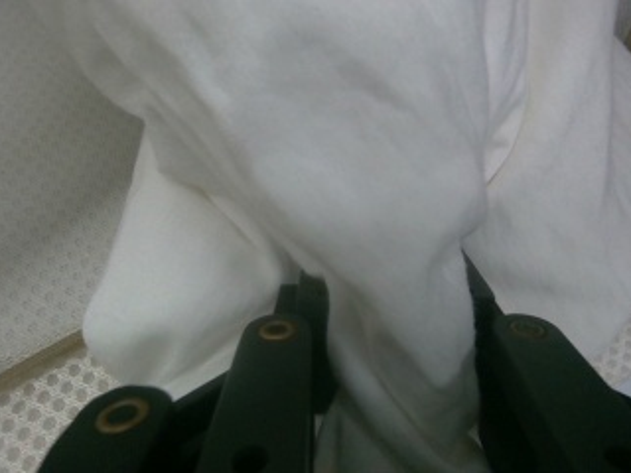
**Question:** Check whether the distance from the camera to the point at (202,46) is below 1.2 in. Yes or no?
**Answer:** No

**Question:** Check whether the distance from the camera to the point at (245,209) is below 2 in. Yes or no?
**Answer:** No

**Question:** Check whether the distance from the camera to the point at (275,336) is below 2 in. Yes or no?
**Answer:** No

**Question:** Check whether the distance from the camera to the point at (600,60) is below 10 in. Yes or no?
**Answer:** Yes

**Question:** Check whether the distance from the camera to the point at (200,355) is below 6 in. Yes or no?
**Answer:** Yes

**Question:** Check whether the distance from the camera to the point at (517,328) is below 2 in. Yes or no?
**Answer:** No

